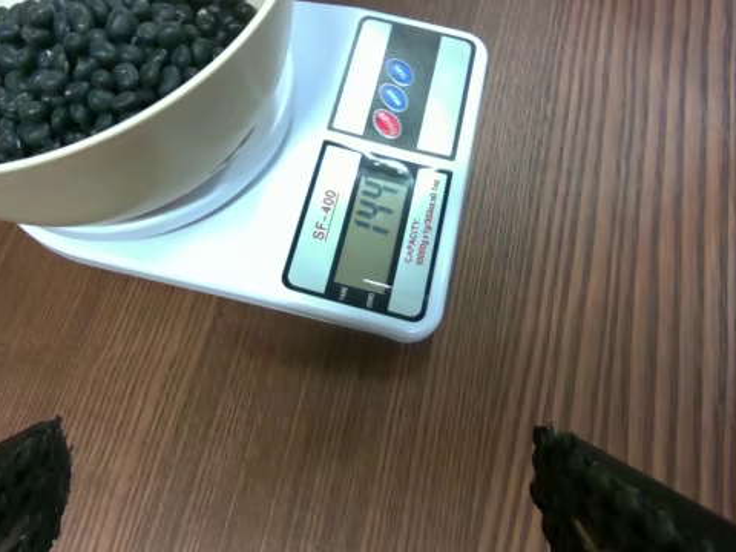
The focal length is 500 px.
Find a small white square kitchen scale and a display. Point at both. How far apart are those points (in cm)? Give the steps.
Small white square kitchen scale: at (313, 232), depth ≈ 19.8 cm
Display: at (381, 192), depth ≈ 20.5 cm
Difference across the image ≈ 3.2 cm
Depth difference = 20.5 - 19.8 = 0.7 cm
Total distance = sqrt(difference across the image^2 + depth difference^2) = sqrt(3.2^2 + 0.7^2) = 3.3 cm
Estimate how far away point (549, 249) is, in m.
0.210
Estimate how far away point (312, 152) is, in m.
0.210
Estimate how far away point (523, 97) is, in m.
0.237
